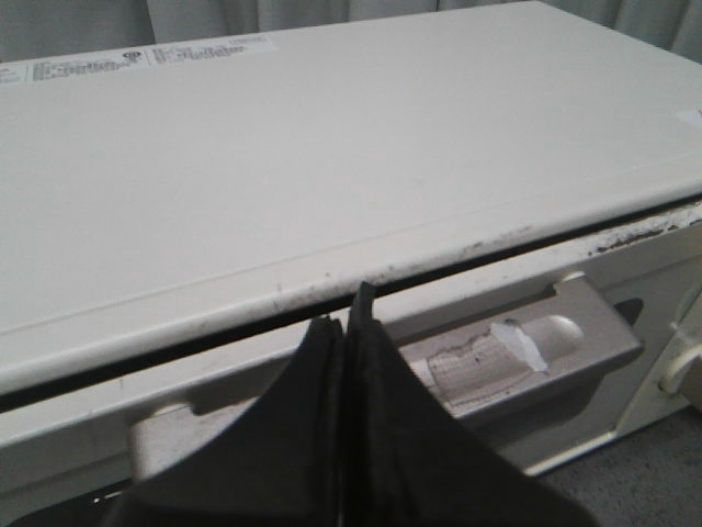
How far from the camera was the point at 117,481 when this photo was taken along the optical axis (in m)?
0.148

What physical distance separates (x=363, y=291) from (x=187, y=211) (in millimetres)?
73

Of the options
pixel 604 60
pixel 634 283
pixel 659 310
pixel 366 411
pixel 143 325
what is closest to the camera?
pixel 366 411

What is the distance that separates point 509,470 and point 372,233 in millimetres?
103

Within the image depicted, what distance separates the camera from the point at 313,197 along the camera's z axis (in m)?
0.181

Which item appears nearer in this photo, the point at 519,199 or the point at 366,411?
the point at 366,411

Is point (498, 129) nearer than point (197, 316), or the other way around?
point (197, 316)

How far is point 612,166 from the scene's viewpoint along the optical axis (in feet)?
0.663

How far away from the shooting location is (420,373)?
0.132 meters

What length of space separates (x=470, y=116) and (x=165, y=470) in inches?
8.09

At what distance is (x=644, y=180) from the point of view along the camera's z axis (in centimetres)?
19.3

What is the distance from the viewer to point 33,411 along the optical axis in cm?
12.0

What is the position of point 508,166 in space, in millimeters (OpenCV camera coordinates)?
(58, -27, 201)

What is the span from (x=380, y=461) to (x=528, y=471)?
234 millimetres

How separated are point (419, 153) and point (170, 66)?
0.149 m

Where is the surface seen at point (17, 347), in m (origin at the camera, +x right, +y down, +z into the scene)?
(-0.076, 0.025, 0.123)

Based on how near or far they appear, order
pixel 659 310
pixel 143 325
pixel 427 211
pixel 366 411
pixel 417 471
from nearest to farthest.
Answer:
pixel 417 471 < pixel 366 411 < pixel 143 325 < pixel 427 211 < pixel 659 310

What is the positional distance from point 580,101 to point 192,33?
35.0 centimetres

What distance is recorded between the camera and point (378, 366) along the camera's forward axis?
0.094 metres

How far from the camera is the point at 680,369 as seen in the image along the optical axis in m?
0.270

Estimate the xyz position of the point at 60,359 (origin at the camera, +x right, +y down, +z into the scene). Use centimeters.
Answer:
(-6.5, 2.7, 12.2)

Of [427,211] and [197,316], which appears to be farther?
[427,211]

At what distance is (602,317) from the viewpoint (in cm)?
15.6
